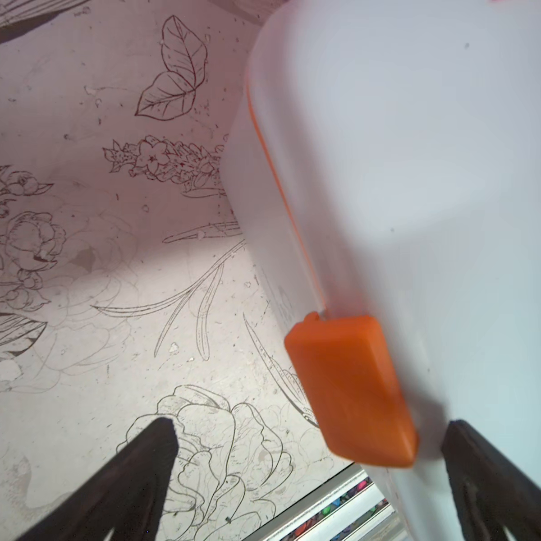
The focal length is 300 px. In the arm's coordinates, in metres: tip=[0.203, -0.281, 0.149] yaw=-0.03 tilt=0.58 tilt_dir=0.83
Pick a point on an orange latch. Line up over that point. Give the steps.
Orange latch: at (349, 388)
Spot straight below the gripper: (237, 333)
Offset right in the picture ≈ 0.009 m
Offset up in the picture ≈ 0.016 m, ignoring height (the point only appears below the landing spot because of the viewpoint)
Picture right, in the arm's axes = (cos(yaw), sin(yaw)) = (cos(-0.03), sin(-0.03)) = (1.000, -0.030)
Picture up, in the arm's axes = (-sin(yaw), cos(yaw)) = (0.030, 1.000)
Move = offset right × picture right + offset up × picture up = 0.009 × (1.000, -0.030) + 0.016 × (0.030, 1.000) = (0.009, 0.016) m
New position = tip + move = (0.203, -0.281) + (0.009, 0.016) = (0.212, -0.265) m
Distance to move = √(0.009² + 0.016²) = 0.018 m
Already lined up (within 0.02 m)? 0.018 < 0.02, so yes
